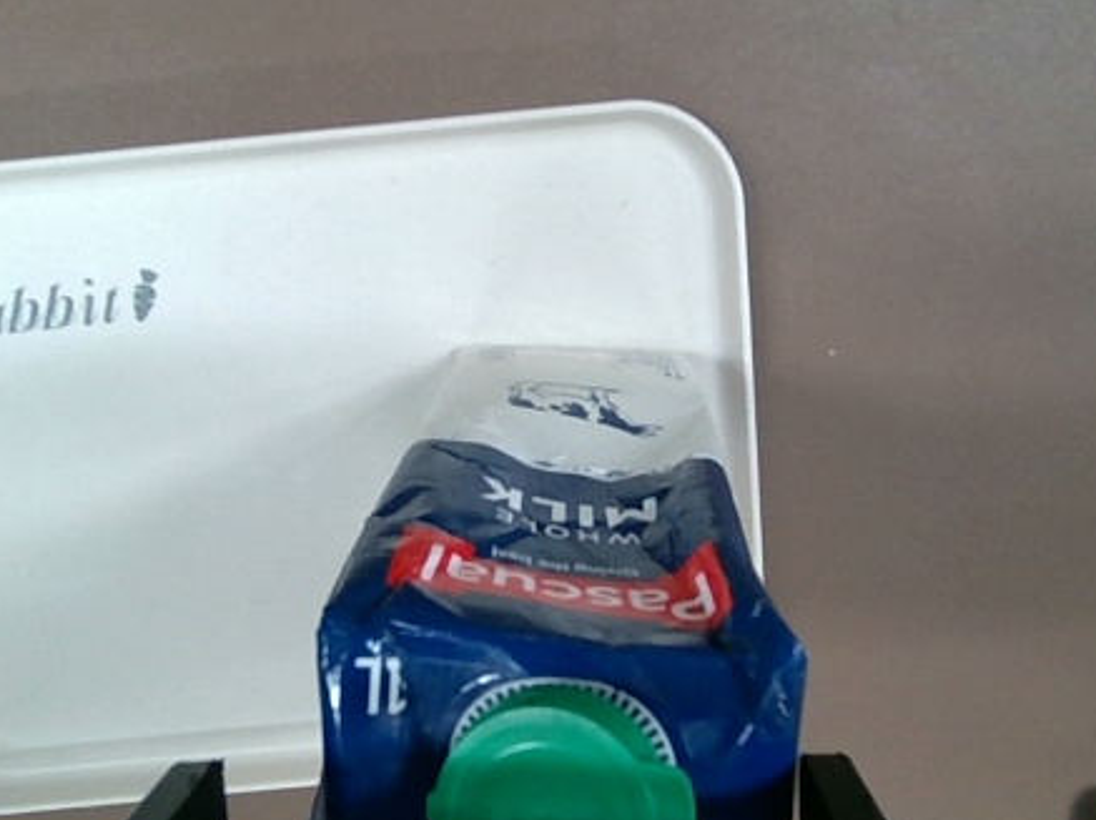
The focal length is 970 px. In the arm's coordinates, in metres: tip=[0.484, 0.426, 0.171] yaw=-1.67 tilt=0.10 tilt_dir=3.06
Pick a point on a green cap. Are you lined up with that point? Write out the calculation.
Green cap: at (558, 811)
Going straight down, the gripper lands at: (513, 773)
Error right in the image ≈ 0.008 m
Error up in the image ≈ 0.016 m (measured in the arm's xy plane; from this camera angle, the point appears below the landing spot)
Image right, in the arm's axes = (cos(yaw), sin(yaw)) = (cos(-1.67), sin(-1.67)) = (-0.099, -0.995)
Image up, in the arm's axes = (-sin(yaw), cos(yaw)) = (0.995, -0.099)
Move = error right * image right + error up * image up = 0.008 * (-0.099, -0.995) + 0.016 * (0.995, -0.099) = (0.015, -0.010) m
Goal = tip + move = (0.484, 0.426) + (0.015, -0.010) = (0.499, 0.416) m
Length of the move = sqrt(0.015^2 + (-0.010)^2) = 0.018 m
Lined up (within 0.02 m)? 0.018 < 0.02, so yes
